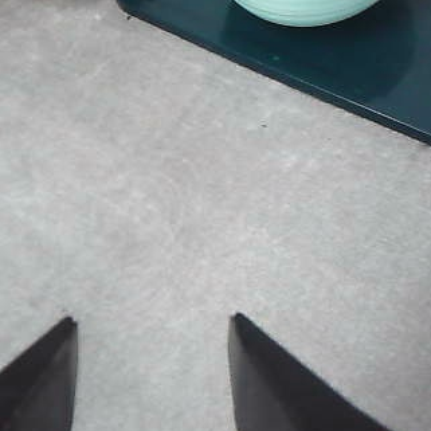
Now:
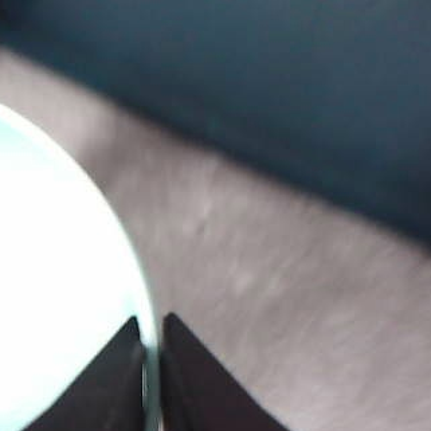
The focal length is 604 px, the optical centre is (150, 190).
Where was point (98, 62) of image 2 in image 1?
[199, 21]
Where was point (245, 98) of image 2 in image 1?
[301, 45]
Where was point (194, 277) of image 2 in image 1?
[253, 158]
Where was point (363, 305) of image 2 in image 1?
[374, 179]
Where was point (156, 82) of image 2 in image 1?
[238, 34]
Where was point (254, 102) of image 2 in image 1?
[307, 48]
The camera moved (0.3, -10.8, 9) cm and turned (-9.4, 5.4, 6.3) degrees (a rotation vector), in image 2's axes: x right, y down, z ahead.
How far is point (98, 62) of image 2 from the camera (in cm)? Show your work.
In image 1: (199, 21)
Lens distortion: small
Corrected for the turn = (199, 21) rotated by (9.4, -5.4, -6.3) degrees = (118, -93)
Parallax in y = -93 − 62 = -155 px
Pixels from centre = -93 − 190 = -283 px
Depth = (focal length × move down − pixels from centre × move ahead) ÷ parallax = (604 × (-10.8) − (-283) × 9) ÷ (-155) = (-6523.2 − (-2547)) ÷ (-155) = -3976.2 ÷ (-155) = 25.7 cm
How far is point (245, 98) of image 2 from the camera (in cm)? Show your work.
In image 1: (301, 45)
Lens distortion: small
Corrected for the turn = (301, 45) rotated by (9.4, -5.4, -6.3) degrees = (226, -75)
Parallax in y = -75 − 98 = -173 px
Pixels from centre = -75 − 190 = -265 px
Depth = (focal length × move down − pixels from centre × move ahead) ÷ parallax = (604 × (-10.8) − (-265) × 9) ÷ (-173) = (-6523.2 − (-2385)) ÷ (-173) = -4138.2 ÷ (-173) = 23.9 cm
